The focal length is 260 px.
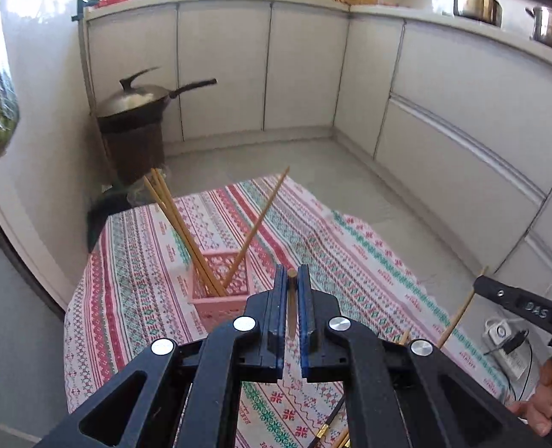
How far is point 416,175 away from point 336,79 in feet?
2.186

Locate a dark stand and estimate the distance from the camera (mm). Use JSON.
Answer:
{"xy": [135, 151], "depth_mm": 839}

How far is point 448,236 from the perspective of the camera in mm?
811

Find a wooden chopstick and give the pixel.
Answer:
(292, 305)

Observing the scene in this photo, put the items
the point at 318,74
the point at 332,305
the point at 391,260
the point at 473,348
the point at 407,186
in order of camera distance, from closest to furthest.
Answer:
1. the point at 332,305
2. the point at 473,348
3. the point at 391,260
4. the point at 407,186
5. the point at 318,74

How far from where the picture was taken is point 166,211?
0.950 feet

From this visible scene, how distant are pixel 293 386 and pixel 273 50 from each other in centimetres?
120.1

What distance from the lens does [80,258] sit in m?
0.663

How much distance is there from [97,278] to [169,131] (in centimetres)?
88.4

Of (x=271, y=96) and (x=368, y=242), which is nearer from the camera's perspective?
(x=368, y=242)

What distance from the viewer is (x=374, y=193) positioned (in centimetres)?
105.7

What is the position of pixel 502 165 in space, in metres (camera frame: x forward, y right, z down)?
(0.520, 0.633, -0.155)

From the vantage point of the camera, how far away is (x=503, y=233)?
56.0 centimetres

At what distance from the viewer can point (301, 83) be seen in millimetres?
1140

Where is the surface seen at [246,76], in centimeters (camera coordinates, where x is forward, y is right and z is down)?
(103.7, -14.3, -65.4)

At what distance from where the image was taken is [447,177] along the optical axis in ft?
2.430

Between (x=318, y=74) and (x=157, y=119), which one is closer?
(x=157, y=119)

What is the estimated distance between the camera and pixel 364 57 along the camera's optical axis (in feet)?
3.136

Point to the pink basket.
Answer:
[220, 292]

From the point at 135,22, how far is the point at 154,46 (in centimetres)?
14.8
